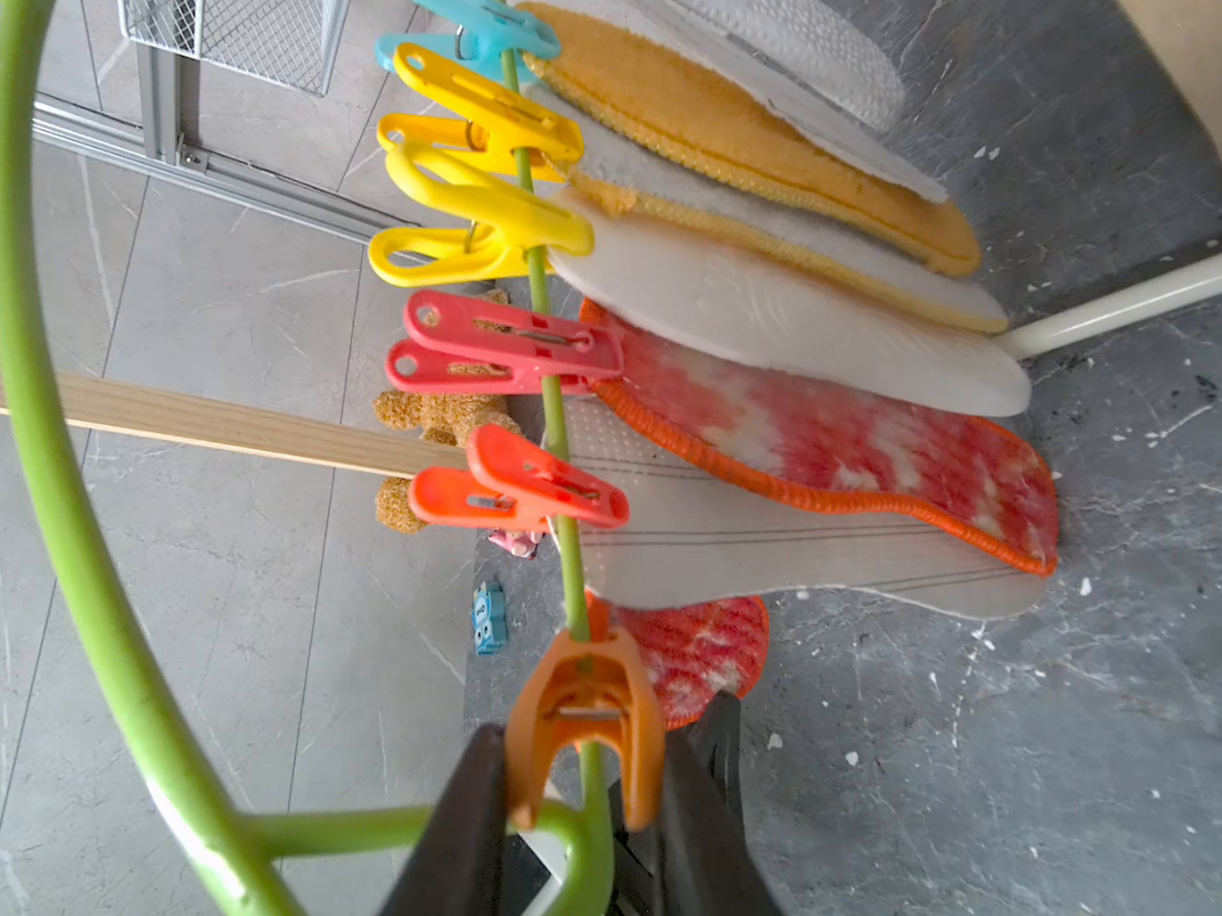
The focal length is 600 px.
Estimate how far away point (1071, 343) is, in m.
0.276
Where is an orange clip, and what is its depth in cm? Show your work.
Position in the image: (586, 696)
Edge pixels: (506, 727), (663, 730)
Apparent span = √((663 - 506)² + (730 - 727)²) = 157 px
Real span ≈ 2.4 cm
Depth = focal length × real span / apparent span = 600 × 2.4 / 157 = 9.2 cm
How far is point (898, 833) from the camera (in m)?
0.306
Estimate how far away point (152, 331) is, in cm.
68.7
